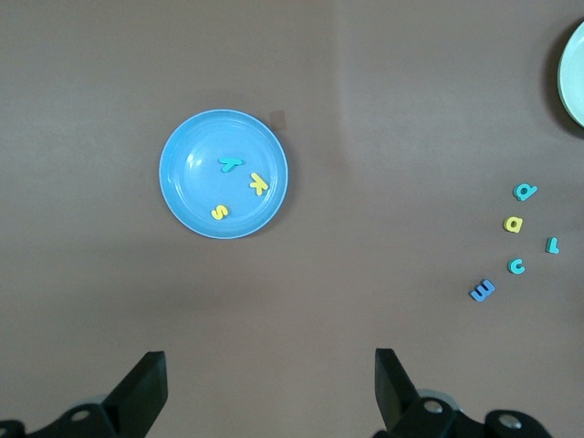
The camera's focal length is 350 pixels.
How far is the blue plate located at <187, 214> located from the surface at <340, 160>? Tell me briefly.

Just about 26.0 cm.

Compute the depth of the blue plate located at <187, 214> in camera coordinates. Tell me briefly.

Somewhere near 56.3 cm.

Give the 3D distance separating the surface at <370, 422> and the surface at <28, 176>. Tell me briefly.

About 71.4 cm, straight-line.

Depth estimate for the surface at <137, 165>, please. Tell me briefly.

Approximately 56.5 cm.

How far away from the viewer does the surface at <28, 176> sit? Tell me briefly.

About 56.5 cm from the camera.

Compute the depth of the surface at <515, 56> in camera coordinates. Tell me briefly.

About 55.0 cm from the camera.

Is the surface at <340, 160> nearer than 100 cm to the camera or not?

yes

